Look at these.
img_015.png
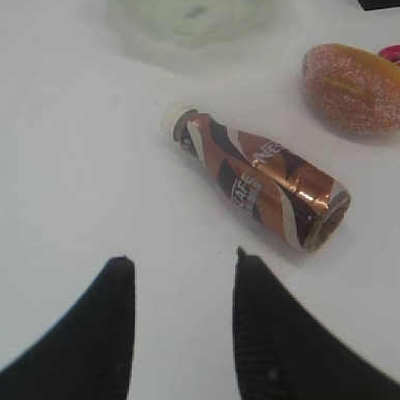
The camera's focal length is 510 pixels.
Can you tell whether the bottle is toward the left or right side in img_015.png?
Right
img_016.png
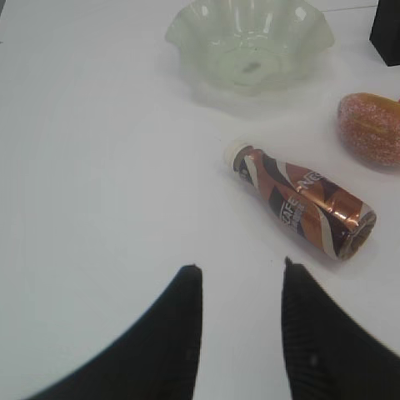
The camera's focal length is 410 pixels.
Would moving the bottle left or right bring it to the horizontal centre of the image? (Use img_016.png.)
Left
